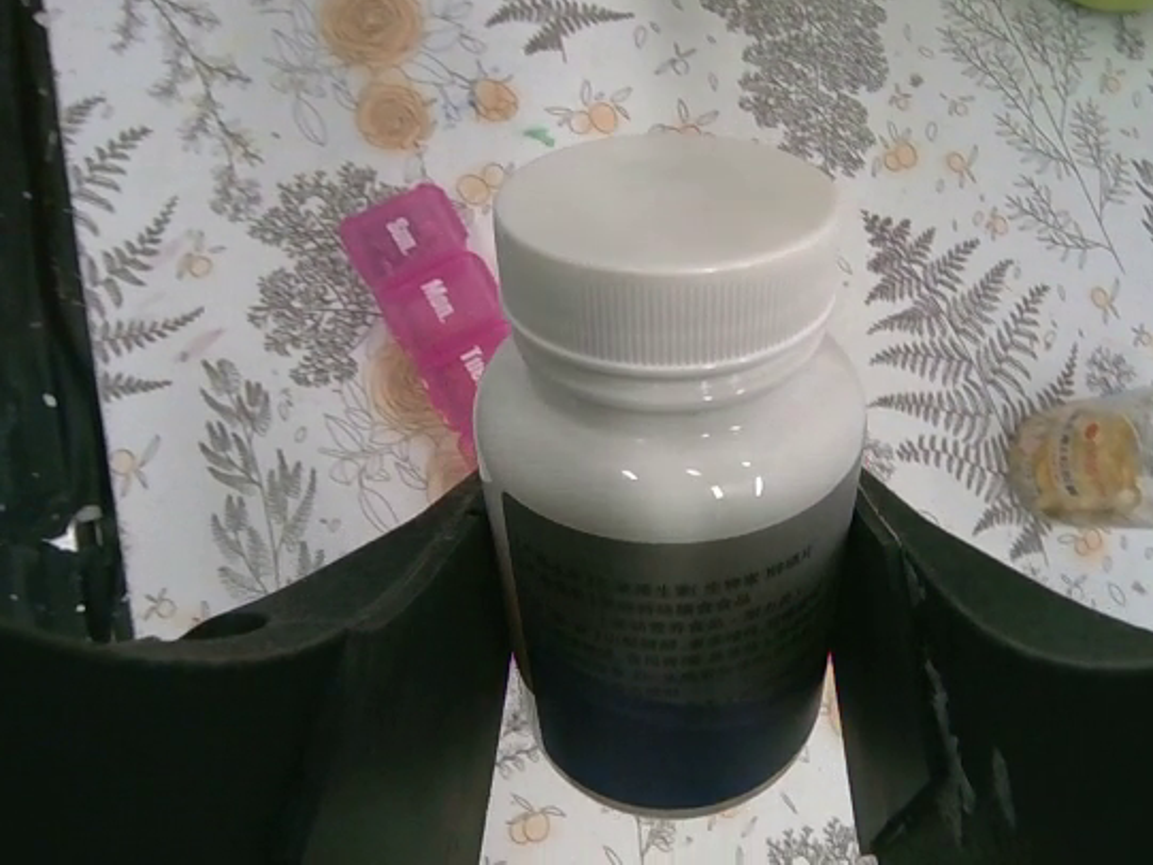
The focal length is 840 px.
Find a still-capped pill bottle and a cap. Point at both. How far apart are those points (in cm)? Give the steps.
Still-capped pill bottle: pixel (670, 418), depth ~ 8.9 cm
Cap: pixel (655, 252), depth ~ 8.1 cm
Gap across the image ~ 1.7 cm
Depth gap = 8.9 - 8.1 = 0.8 cm
Total distance = sqrt(gap across the image**2 + depth gap**2) = sqrt(1.7**2 + 0.8**2) = 1.9 cm
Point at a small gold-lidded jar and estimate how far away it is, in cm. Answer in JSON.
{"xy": [1143, 459], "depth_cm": 27.8}
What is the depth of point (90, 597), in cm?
27.7
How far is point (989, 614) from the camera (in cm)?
7.9
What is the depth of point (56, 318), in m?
0.292
